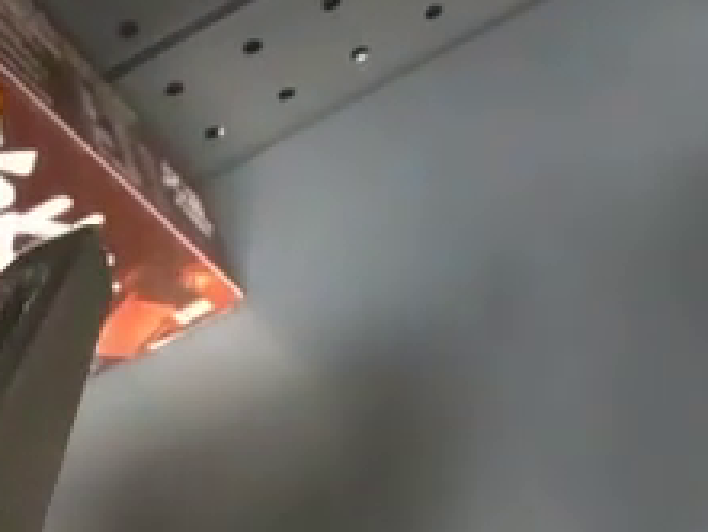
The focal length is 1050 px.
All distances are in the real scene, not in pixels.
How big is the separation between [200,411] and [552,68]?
0.14 meters

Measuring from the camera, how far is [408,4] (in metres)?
0.30

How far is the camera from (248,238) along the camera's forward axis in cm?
31.3

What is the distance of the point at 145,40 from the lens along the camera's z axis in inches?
11.02

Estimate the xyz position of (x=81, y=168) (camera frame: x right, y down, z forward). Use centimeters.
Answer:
(-5.9, -2.1, 23.9)

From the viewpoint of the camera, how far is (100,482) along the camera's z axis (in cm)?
29.4

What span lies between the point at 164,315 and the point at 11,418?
0.656 feet

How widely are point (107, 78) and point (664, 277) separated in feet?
0.50

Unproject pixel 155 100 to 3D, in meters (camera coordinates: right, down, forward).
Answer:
(-0.054, -0.045, 0.297)

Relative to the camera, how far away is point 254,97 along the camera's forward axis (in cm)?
30.8

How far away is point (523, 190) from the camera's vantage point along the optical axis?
290 millimetres

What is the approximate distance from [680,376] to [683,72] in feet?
0.29

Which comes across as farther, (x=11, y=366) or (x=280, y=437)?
(x=280, y=437)

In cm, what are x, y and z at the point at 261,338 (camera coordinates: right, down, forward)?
(-2.6, 2.0, 29.7)

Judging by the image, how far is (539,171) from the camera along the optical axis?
29.1cm

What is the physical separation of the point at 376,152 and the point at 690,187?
9.0 centimetres

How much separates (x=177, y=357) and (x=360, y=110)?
3.55 inches

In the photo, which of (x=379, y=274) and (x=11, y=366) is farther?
(x=379, y=274)

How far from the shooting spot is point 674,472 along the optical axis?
0.804ft

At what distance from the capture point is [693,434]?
0.25 meters
